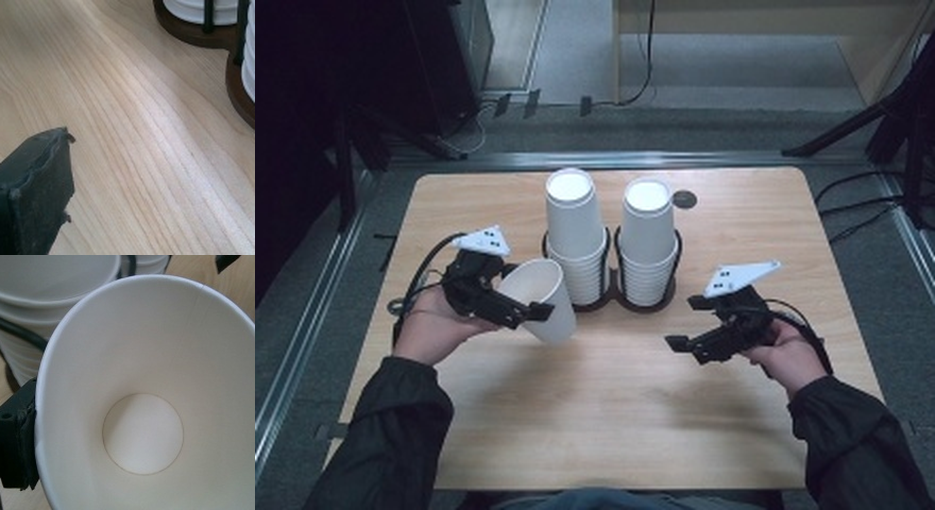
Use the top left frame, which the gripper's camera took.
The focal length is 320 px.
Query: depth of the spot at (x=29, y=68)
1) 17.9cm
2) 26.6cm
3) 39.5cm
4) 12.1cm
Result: 2
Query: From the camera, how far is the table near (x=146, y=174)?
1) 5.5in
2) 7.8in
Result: 2
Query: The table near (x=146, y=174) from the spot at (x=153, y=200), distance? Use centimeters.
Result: 1.8cm
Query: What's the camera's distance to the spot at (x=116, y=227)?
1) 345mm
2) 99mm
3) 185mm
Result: 3
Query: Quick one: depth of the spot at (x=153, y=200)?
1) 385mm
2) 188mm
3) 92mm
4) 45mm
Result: 2
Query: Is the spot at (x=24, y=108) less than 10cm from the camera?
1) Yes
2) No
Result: 2
